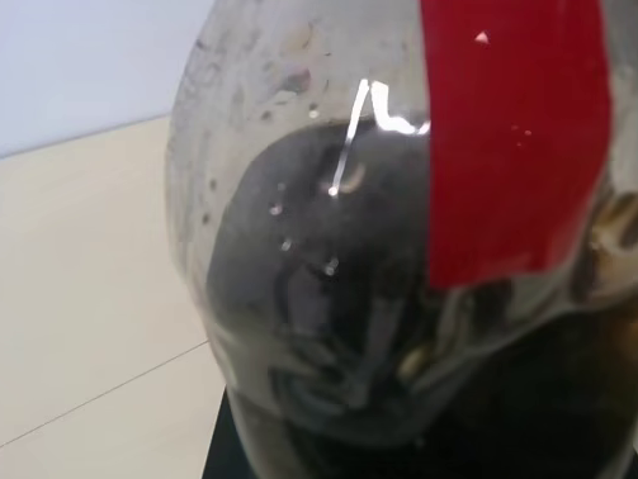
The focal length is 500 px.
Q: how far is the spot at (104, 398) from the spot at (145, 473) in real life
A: about 5 centimetres
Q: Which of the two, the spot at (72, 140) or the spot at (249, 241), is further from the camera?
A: the spot at (72, 140)
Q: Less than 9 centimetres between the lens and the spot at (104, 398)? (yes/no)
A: no
